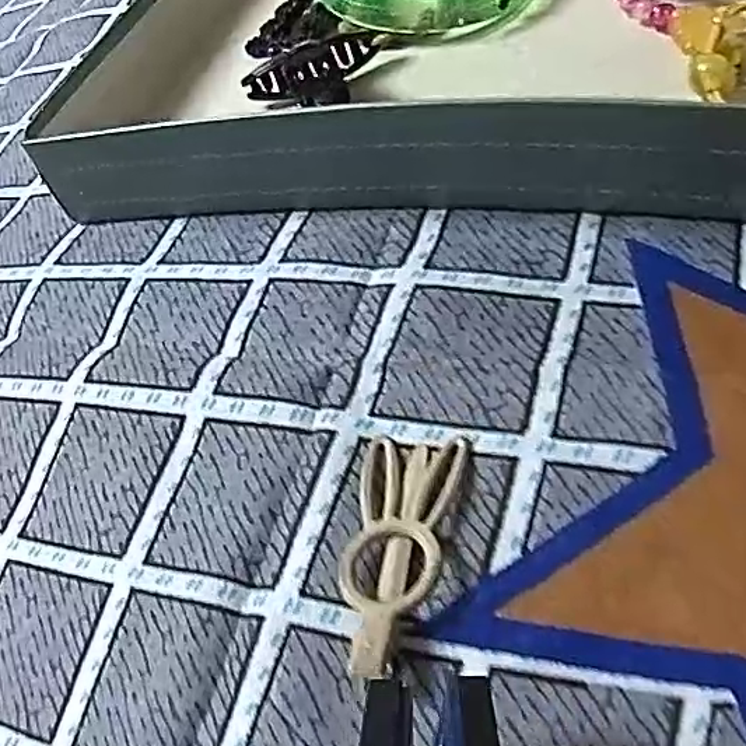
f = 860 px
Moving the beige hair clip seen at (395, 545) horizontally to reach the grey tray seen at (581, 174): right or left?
right
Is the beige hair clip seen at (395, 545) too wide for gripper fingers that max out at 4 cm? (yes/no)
No
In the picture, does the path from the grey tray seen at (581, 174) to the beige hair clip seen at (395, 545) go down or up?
down
